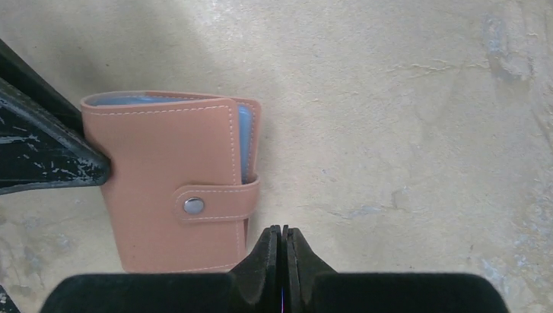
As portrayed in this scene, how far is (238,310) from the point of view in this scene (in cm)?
4.2

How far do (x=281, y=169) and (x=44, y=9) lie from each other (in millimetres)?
176

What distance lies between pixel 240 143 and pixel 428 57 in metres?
0.130

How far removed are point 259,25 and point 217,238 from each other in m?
0.128

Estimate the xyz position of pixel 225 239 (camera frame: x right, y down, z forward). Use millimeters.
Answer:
(-27, 44, 174)

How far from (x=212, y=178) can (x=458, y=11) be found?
6.95 inches

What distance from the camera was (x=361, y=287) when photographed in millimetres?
33

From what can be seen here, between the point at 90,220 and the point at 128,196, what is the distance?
0.269 feet

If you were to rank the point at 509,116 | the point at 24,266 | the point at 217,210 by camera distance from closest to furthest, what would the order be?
the point at 217,210
the point at 509,116
the point at 24,266

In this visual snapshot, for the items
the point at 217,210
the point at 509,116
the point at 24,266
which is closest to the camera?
the point at 217,210

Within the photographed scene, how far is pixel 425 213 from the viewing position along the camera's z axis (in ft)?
0.682

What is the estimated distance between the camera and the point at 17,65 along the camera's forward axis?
13.4 cm

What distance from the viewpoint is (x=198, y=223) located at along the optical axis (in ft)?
0.553

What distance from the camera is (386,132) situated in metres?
0.205

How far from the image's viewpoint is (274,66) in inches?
8.03

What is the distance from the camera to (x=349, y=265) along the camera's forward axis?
21.3 centimetres

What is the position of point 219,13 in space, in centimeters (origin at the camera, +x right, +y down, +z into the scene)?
(-3.5, -8.7, 20.3)

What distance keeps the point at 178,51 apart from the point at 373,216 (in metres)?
0.161

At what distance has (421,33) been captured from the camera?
199 mm

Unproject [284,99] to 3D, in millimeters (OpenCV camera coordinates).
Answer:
(5, -36, 205)

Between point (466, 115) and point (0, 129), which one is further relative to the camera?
point (466, 115)

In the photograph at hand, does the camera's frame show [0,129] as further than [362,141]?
No

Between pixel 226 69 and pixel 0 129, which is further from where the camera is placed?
pixel 226 69
